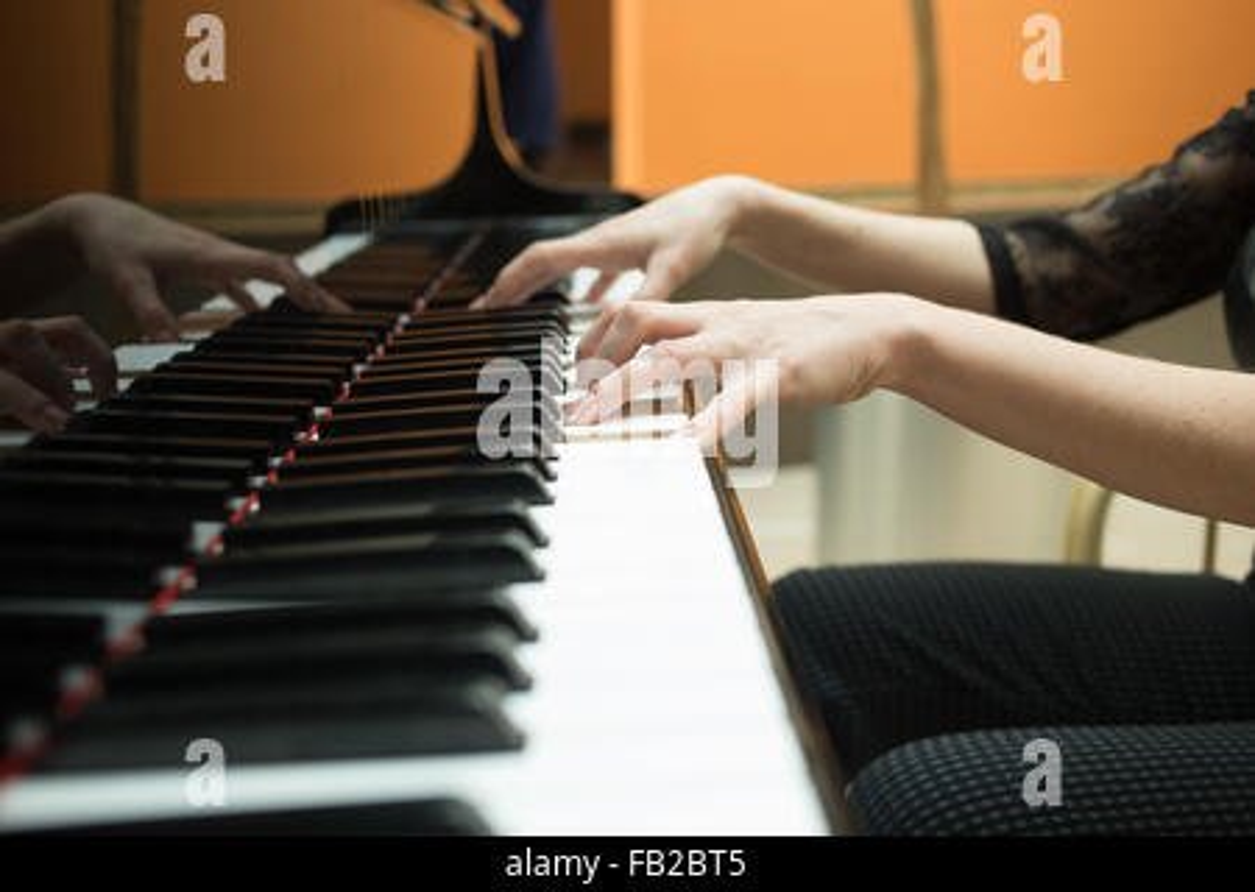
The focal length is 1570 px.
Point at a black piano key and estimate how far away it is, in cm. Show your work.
Location: (291, 728)
Edge pixels: (40, 767), (503, 717)
Apparent size = sqrt((503 - 40)^2 + (767 - 717)^2) = 466 px
Physical size: about 9.3 cm
Depth = focal length * physical size / apparent size = 1570 * 9.3 / 466 = 31.3 cm
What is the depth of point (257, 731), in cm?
31.3
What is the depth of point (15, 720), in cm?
30.8
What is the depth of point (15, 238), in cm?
38.2
